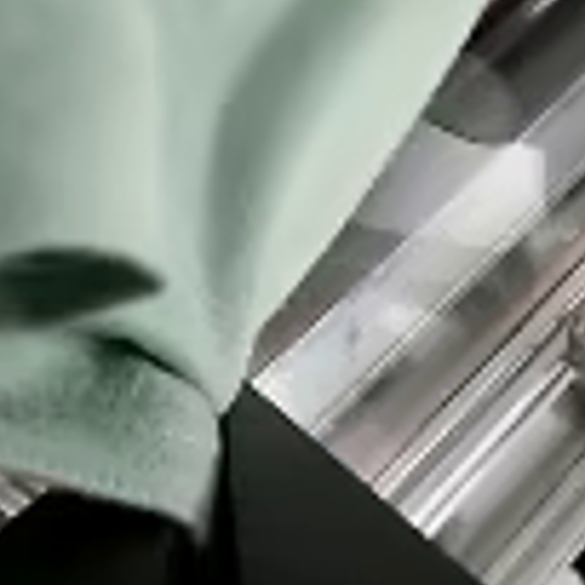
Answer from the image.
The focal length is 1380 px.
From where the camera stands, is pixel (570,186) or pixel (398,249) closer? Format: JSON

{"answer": "pixel (398,249)"}

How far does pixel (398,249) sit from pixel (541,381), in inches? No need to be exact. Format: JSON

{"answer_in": 5}

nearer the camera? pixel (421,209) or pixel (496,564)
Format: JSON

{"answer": "pixel (421,209)"}

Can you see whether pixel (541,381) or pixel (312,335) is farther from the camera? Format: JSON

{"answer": "pixel (541,381)"}

